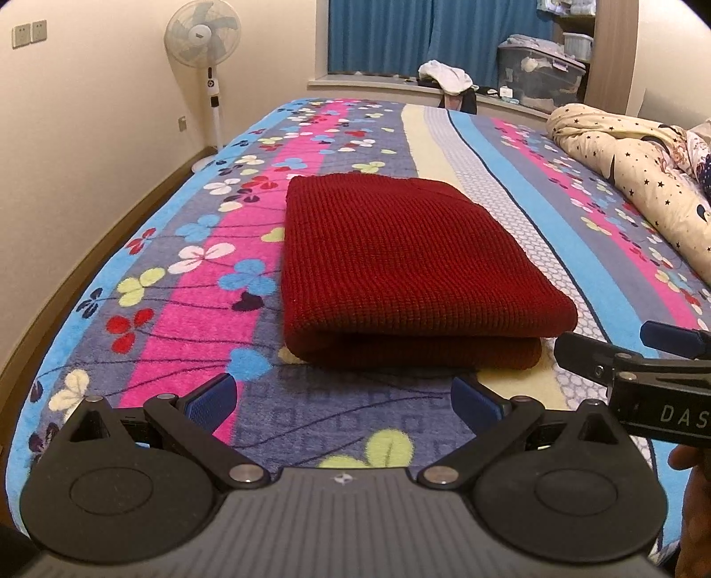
### What depth does the camera see the storage box at pixel (538, 82) at (inches)? Leave out the unit.
61.9

### Can you tell how far the surface at (415, 219) is from the camera (inches)? Leave out the unit.
11.8

### Depth estimate for the surface at (253, 303), please. I need it in inches. Leave out the unit.
12.8

### How far away from the viewer does the surface at (446, 519) sit (inches)? Leave out the unit.
1.8

